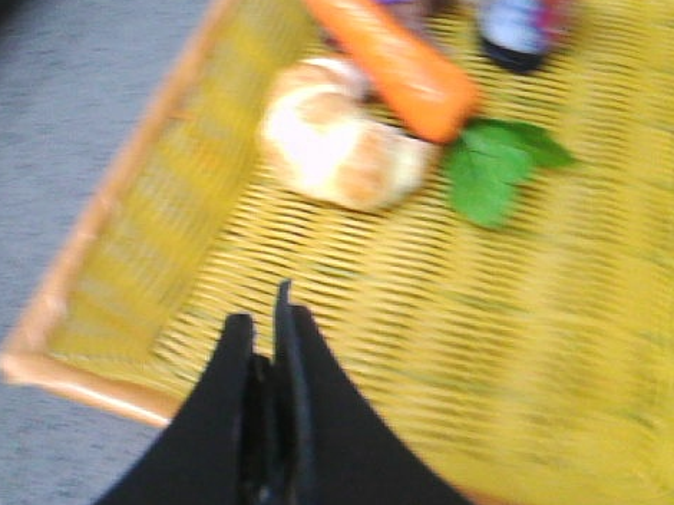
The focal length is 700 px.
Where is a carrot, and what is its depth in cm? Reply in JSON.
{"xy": [422, 86], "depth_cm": 36.6}
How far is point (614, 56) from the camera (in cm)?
43.0
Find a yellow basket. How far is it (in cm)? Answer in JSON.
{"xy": [539, 353], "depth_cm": 32.4}
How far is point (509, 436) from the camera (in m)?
0.302
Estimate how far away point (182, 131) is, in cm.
35.6
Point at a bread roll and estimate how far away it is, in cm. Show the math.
Position in the image: (342, 158)
Edges: (277, 81), (395, 202)
Size in the image = sqrt((395 - 277)**2 + (202 - 81)**2) = 169 px
Physical size ~ 9.0 cm
Distance from the camera = focal length * physical size / size in the image = 700 * 9.0 / 169 = 37.3 cm
